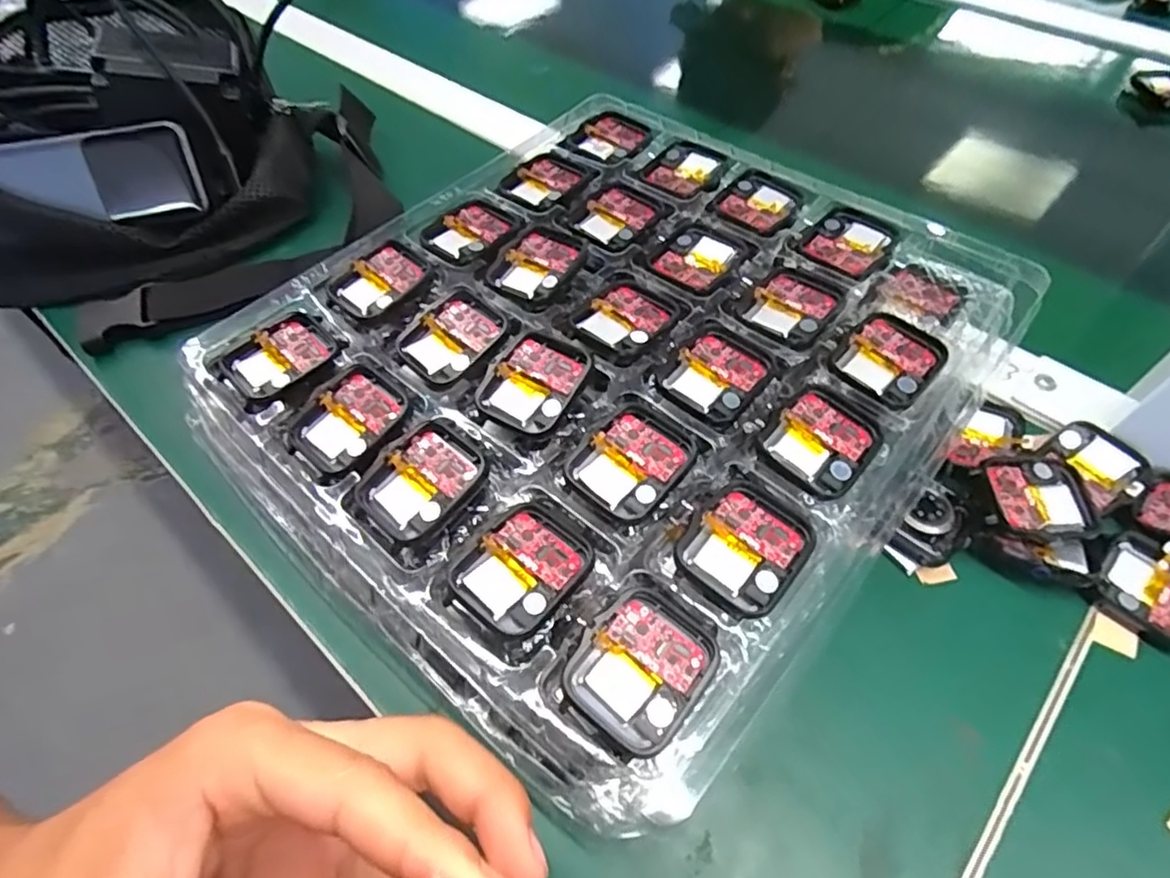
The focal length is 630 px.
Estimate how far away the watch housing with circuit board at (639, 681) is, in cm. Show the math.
Endpoints: (683, 609), (599, 727)
True span ≈ 4.5 cm
Span in the image = √((683 − 599)² + (727 − 609)²) = 145 px
Distance from the camera = focal length × true span / span in the image = 630 × 4.5 / 145 = 19.6 cm
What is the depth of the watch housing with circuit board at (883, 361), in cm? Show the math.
Endpoints: (852, 333), (928, 385)
True span ≈ 3.8 cm
Span in the image = √((928 − 852)² + (385 − 333)²) = 92 px
Distance from the camera = focal length × true span / span in the image = 630 × 3.8 / 92 = 26.0 cm
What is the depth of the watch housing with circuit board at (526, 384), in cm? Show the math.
Endpoints: (561, 343), (512, 428)
True span ≈ 3.9 cm
Span in the image = √((561 − 512)² + (428 − 343)²) = 98 px
Distance from the camera = focal length × true span / span in the image = 630 × 3.9 / 98 = 25.1 cm
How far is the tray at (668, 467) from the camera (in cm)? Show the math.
Endpoints: (998, 246), (573, 825)
True span ≈ 32.1 cm
Span in the image = √((998 − 573)² + (825 − 246)²) = 718 px
Distance from the camera = focal length × true span / span in the image = 630 × 32.1 / 718 = 28.2 cm
